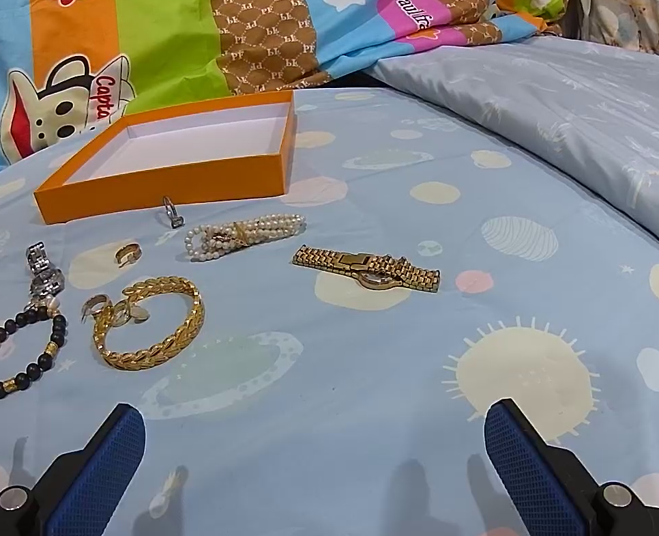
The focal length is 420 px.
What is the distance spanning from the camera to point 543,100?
1.214ft

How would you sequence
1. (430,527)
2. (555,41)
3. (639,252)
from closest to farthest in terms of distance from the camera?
(430,527) → (639,252) → (555,41)

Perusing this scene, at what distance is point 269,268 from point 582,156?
248mm

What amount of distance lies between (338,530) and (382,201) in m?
0.206

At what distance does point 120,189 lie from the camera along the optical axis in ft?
0.916

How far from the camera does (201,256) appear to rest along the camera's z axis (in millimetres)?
233

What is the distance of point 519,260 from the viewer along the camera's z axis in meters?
0.217

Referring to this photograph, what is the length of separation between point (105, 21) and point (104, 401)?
22.51 inches

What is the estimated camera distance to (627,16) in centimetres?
76.1

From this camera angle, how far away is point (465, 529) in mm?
111

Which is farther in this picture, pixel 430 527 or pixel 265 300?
pixel 265 300

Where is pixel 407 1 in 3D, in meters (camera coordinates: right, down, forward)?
(0.135, -0.455, 0.609)

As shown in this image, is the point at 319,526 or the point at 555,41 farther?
the point at 555,41

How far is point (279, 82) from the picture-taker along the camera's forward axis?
562mm

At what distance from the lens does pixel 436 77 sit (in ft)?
1.478

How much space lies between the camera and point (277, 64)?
547 millimetres

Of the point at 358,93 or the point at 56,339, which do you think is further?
the point at 358,93

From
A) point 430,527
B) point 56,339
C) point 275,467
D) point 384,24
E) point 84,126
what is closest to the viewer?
point 430,527

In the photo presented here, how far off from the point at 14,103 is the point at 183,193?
0.419 metres

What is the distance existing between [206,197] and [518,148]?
0.275m

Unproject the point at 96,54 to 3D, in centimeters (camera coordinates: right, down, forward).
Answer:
(-32.5, -30.7, 47.8)

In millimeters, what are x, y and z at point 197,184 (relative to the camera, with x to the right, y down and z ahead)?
(-91, -59, 279)

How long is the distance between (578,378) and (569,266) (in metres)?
0.081
